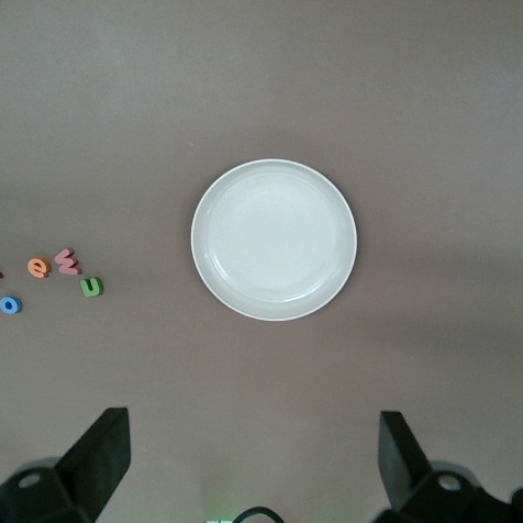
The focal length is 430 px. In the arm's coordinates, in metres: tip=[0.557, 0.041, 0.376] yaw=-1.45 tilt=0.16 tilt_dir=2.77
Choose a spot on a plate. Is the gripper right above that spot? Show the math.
Plate: pixel (273, 230)
Where the gripper would land: (296, 237)
Error right in the picture ≈ -0.030 m
Error up in the picture ≈ 0.010 m
Picture right, in the arm's axes = (cos(yaw), sin(yaw)) = (cos(-1.45), sin(-1.45)) = (0.121, -0.993)
Picture up, in the arm's axes = (-sin(yaw), cos(yaw)) = (0.993, 0.121)
Move = error right × picture right + error up × picture up = -0.030 × (0.121, -0.993) + 0.010 × (0.993, 0.121) = (0.006, 0.031) m
New position = tip + move = (0.557, 0.041) + (0.006, 0.031) = (0.563, 0.072) m
Distance to move = √(0.006² + 0.031²) = 0.032 m
Lined up (within 0.02 m)? 0.032 ≥ 0.02, so no
